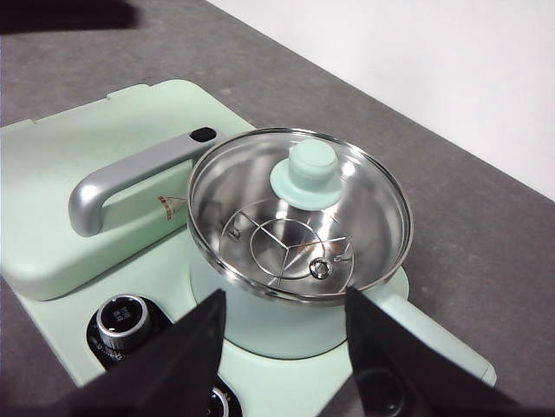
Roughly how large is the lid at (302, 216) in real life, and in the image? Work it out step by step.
True size ~ 15.1 cm
Edge pixels: (188, 200), (411, 232)
Size in the image = sqrt((411 - 188)**2 + (232 - 200)**2) = 225 px
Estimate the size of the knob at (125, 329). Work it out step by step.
True size ~ 3.7 cm
Edge pixels: (117, 296), (130, 348)
Size in the image = sqrt((130 - 117)**2 + (348 - 296)**2) = 54 px
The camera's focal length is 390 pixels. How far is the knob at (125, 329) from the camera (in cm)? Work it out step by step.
Distance = focal length * true size / size in the image = 390 * 3.7 / 54 = 26.7 cm
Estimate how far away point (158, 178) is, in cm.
32.7
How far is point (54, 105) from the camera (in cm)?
52.7
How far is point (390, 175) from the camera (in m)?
0.296
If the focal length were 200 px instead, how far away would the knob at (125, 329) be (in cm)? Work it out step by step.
Distance = focal length * true size / size in the image = 200 * 3.7 / 54 = 13.7 cm
